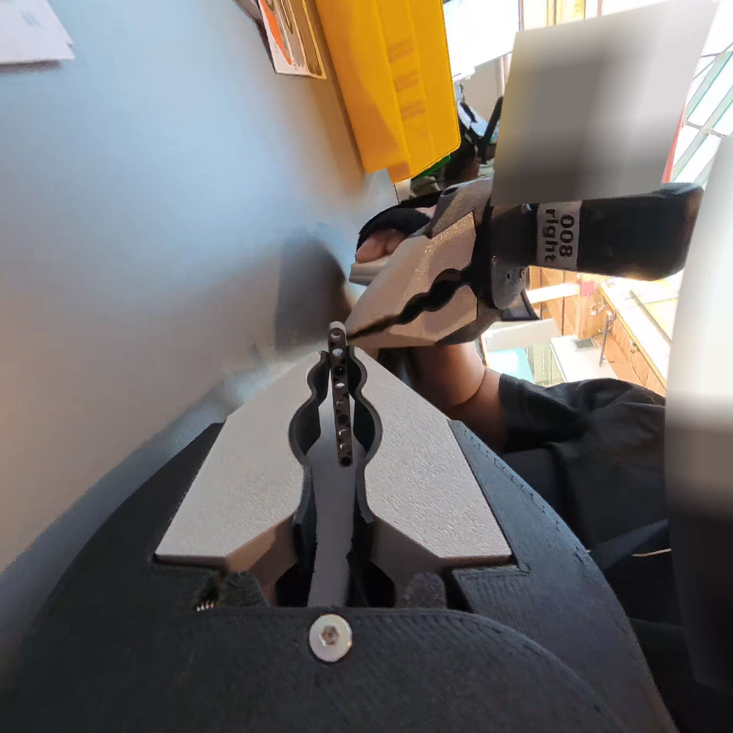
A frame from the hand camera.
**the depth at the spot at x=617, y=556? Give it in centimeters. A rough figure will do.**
That's 29 cm.

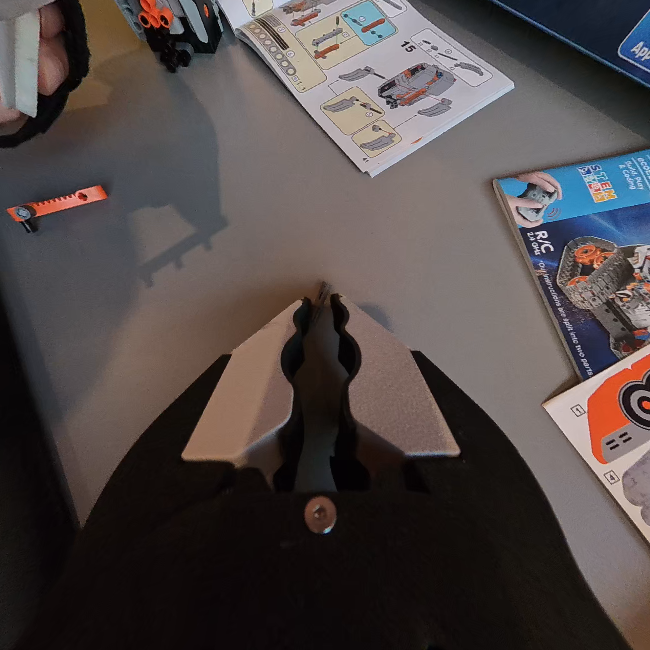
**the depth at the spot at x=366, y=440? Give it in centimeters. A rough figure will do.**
That's 7 cm.

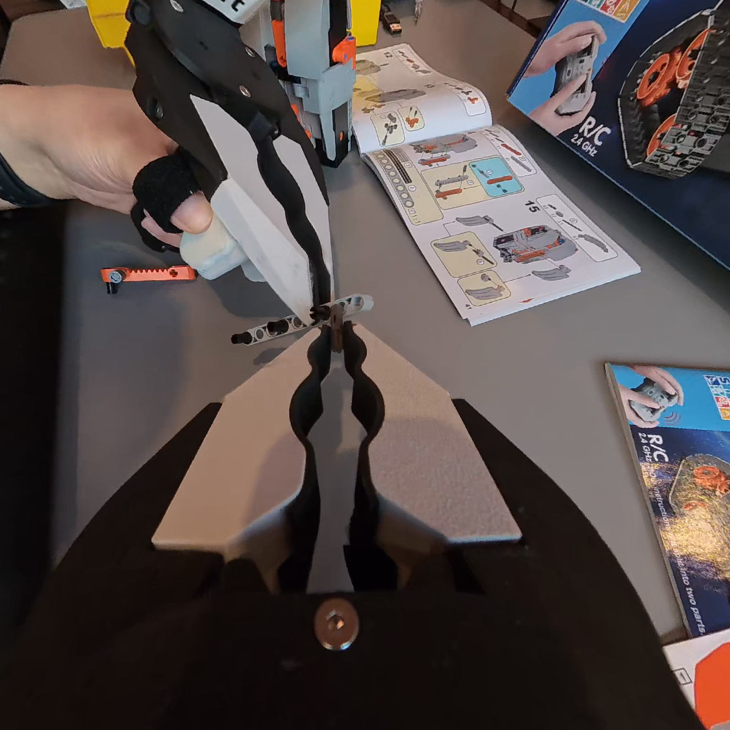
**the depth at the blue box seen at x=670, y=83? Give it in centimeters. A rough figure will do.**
That's 24 cm.

